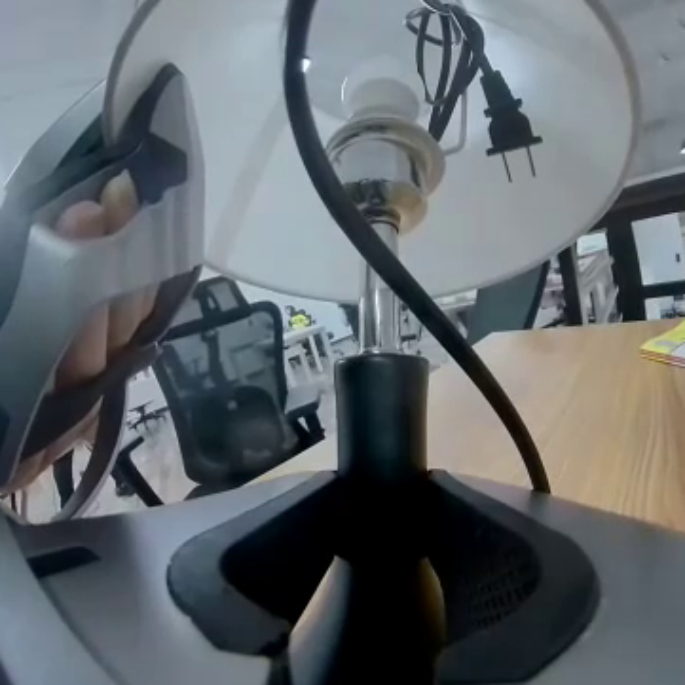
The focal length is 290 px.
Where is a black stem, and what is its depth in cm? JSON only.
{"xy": [384, 420], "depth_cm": 9.5}
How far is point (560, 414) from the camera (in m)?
0.27
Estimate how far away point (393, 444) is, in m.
0.10
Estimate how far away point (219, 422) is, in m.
0.91
